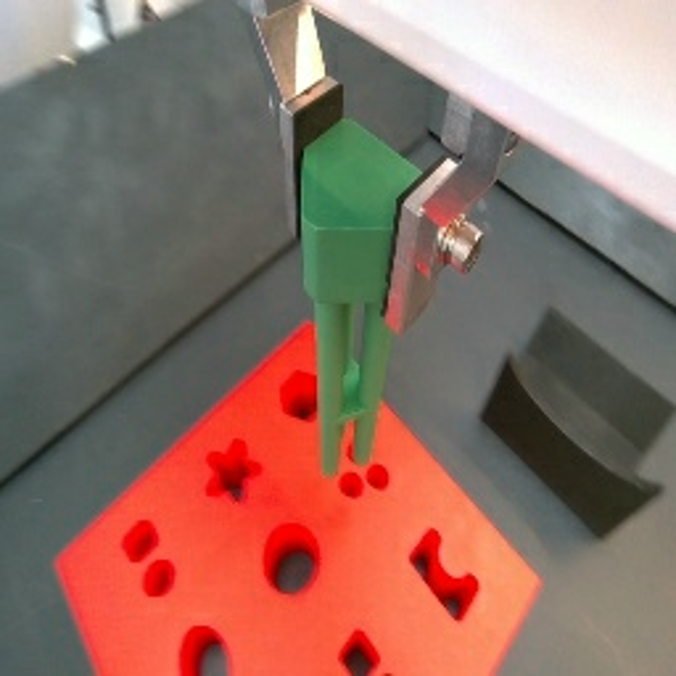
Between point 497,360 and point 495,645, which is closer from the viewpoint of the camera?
point 495,645

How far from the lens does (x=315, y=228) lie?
0.129 meters

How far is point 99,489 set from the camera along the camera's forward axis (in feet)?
1.138

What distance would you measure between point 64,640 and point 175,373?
0.179m

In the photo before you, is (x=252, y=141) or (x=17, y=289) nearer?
(x=17, y=289)

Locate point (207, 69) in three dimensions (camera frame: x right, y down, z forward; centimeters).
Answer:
(-12.5, -20.7, 41.8)

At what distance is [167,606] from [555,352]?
368 mm

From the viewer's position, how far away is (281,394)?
335 mm

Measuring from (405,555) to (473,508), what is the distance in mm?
56

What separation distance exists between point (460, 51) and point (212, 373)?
362mm

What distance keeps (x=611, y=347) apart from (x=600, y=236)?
0.107 m

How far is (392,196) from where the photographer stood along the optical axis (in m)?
0.132

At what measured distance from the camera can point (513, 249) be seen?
1.577ft

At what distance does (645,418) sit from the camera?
1.155ft

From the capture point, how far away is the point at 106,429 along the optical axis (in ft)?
1.224

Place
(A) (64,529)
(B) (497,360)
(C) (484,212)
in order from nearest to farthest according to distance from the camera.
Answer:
(A) (64,529) < (B) (497,360) < (C) (484,212)

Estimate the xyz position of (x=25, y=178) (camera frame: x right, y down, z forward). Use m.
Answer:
(-0.256, -0.103, 0.344)

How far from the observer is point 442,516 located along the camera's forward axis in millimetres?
287

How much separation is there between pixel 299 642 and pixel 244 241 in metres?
0.304

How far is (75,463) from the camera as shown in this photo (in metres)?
0.358

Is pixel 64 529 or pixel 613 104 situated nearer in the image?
pixel 613 104

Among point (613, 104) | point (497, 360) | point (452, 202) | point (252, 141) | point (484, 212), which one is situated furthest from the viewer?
point (484, 212)

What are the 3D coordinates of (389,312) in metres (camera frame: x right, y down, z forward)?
(0.020, -0.007, 0.139)
